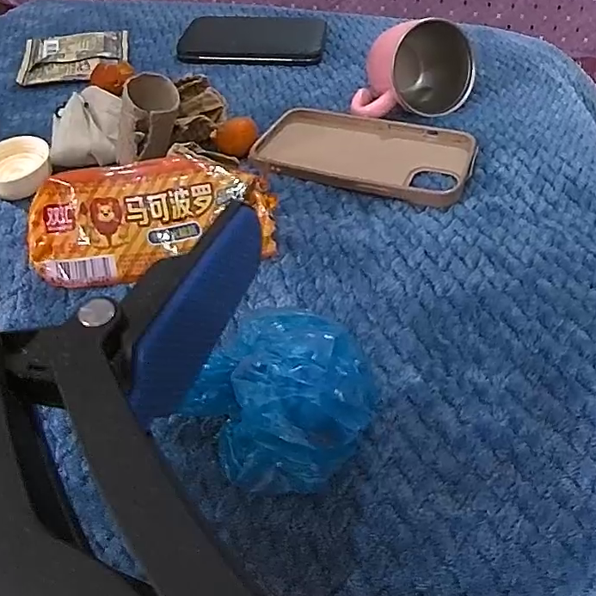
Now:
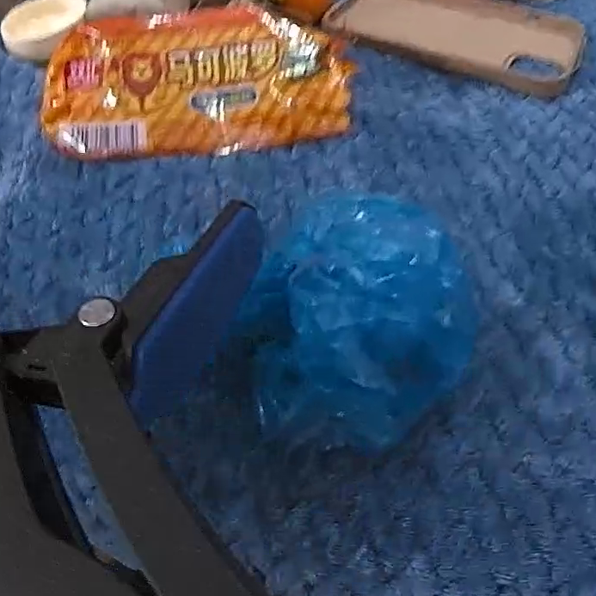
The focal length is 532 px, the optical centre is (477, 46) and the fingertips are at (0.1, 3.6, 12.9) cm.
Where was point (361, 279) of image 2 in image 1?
[279, 370]
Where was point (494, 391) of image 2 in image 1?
[401, 448]
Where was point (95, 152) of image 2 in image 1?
[77, 282]
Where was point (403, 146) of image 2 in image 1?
[320, 263]
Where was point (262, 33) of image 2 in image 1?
[199, 177]
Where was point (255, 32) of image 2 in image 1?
[193, 176]
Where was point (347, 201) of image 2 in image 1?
[270, 317]
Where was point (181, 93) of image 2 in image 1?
[139, 230]
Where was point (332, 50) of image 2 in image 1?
[257, 186]
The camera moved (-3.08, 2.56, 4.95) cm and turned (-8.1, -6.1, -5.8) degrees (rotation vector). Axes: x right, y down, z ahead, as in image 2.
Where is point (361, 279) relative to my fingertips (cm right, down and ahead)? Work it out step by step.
In image 1: (279, 370)
Lens distortion: too large to triangulate
Estimated depth ≈ 11.6 cm
Right of the camera ≈ -2.8 cm
Down from the camera ≈ 5.6 cm
From the fingertips = (right, down, depth) - fingertips = (-2.8, 5.6, 11.6) - (0.1, 3.6, 12.9) = (-2.9, 2.0, -1.3) cm
Between the fingers? maybe
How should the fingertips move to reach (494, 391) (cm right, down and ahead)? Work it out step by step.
In image 1: (401, 448)
Lens distortion: too large to triangulate
Estimated depth ≈ 13.5 cm
Right of the camera ≈ 0.5 cm
Down from the camera ≈ 10.4 cm
From the fingertips = (right, down, depth) - fingertips = (0.5, 10.4, 13.5) - (0.1, 3.6, 12.9) = (0.4, 6.8, 0.6) cm
Between the fingers? no
